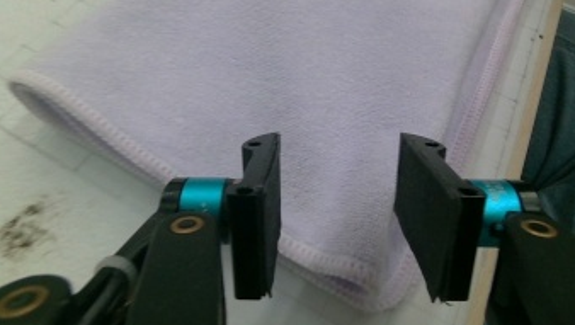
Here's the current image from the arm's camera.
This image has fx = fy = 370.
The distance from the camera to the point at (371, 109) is 182mm.
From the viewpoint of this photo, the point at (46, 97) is 161mm away.
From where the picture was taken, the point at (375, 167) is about 168mm away.
